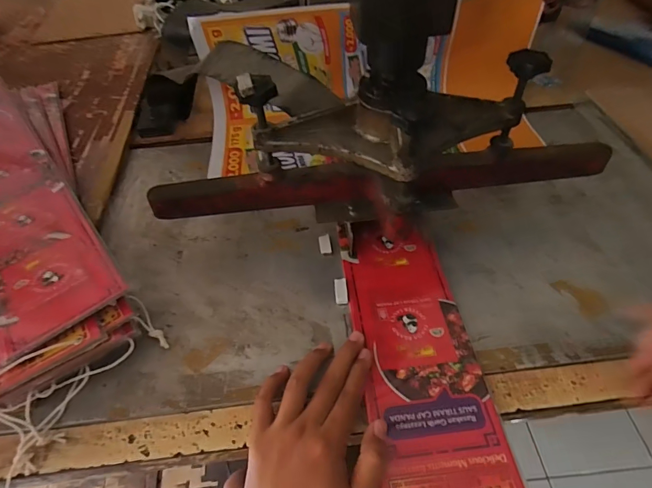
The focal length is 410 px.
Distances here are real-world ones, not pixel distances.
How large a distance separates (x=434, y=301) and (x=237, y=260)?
0.722 feet

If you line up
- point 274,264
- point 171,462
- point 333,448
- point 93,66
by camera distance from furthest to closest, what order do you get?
point 93,66, point 274,264, point 171,462, point 333,448

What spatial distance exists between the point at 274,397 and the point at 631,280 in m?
0.369

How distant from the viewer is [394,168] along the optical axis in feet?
1.144

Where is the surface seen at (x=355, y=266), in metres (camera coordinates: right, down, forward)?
(0.033, 0.025, 0.452)

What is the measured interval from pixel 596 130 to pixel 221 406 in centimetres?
62.3

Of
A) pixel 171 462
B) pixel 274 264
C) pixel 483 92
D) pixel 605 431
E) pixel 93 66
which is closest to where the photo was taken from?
pixel 171 462

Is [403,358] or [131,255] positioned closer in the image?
[403,358]

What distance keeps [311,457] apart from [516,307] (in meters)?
0.249

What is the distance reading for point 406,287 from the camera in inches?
16.98

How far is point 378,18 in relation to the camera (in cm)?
29.9

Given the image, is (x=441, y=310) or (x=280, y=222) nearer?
(x=441, y=310)

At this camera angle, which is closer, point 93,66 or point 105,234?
point 105,234

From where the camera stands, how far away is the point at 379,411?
0.347 metres

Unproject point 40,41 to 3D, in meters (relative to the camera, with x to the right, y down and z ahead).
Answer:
(-0.608, -0.432, 0.873)

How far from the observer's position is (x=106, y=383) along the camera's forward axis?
369 millimetres

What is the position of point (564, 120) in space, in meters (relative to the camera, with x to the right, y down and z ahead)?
(0.365, -0.189, 0.628)

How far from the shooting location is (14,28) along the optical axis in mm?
922

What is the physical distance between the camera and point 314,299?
0.426m

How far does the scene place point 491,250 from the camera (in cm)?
45.9

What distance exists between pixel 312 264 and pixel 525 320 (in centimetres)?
22.4

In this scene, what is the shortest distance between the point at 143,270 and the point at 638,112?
0.815m

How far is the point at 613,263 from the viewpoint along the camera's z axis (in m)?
0.440
